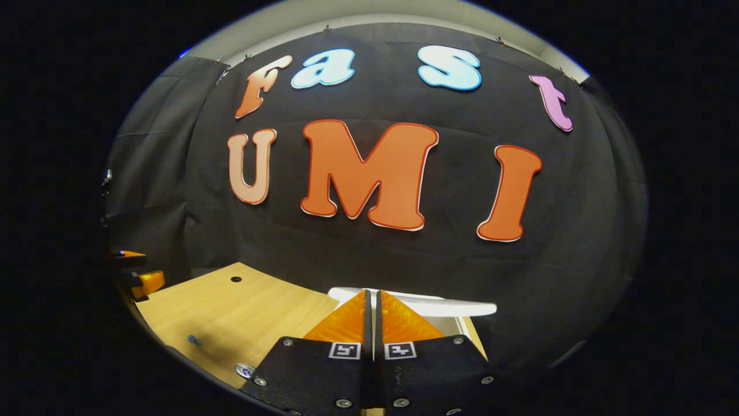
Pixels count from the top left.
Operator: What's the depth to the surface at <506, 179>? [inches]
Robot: The range from the camera to the surface at <506, 179> is 14.7 in.
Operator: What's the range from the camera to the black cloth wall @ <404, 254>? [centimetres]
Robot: The black cloth wall @ <404, 254> has a depth from the camera of 49.3 cm.
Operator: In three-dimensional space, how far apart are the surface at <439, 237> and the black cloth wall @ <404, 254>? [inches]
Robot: Going straight from the surface at <439, 237> to the black cloth wall @ <404, 254> covers 4.3 in.
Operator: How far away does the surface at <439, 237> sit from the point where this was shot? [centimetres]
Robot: In this image, the depth of the surface at <439, 237> is roughly 45.7 cm.
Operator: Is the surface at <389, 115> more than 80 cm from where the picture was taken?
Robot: no
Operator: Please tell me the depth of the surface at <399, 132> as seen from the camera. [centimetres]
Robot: The surface at <399, 132> is at a depth of 40.4 cm.
